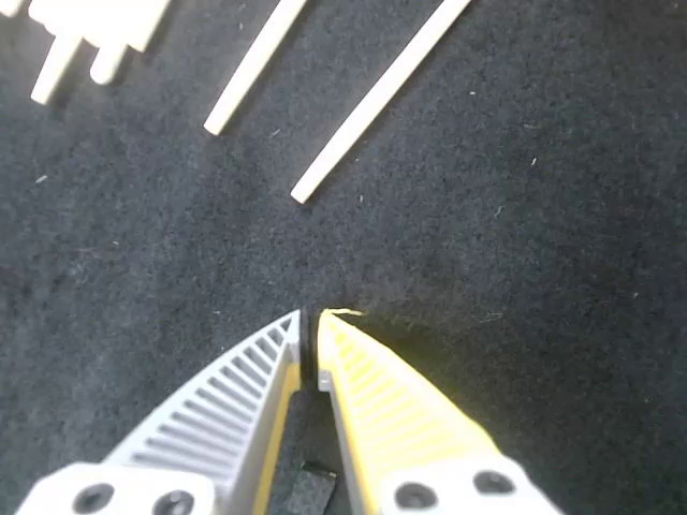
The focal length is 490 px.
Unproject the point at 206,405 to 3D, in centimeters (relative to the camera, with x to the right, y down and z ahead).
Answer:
(-2.4, 3.0, 9.4)

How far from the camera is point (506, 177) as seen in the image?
0.14 metres

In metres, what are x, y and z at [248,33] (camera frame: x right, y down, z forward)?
(-0.024, -0.063, 0.142)

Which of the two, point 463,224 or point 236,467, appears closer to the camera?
point 236,467

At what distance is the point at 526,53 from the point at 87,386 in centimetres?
15.6

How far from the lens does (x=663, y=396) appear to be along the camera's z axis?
136mm

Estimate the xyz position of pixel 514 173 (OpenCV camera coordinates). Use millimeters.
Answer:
(52, -22, 140)

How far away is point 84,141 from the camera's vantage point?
0.455 feet

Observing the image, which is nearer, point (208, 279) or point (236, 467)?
point (236, 467)

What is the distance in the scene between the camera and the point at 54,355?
0.13 meters

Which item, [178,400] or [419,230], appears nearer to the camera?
[178,400]

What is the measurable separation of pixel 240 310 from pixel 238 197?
0.104 feet

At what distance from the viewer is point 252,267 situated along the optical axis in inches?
5.38

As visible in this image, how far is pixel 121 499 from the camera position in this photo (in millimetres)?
69

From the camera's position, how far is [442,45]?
142mm

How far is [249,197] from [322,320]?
0.04 meters

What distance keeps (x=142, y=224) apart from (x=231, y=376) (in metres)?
0.06

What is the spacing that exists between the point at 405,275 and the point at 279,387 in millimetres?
50

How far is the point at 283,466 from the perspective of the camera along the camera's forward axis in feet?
0.43

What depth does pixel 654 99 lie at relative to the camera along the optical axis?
142 mm

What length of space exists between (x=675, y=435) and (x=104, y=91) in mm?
187
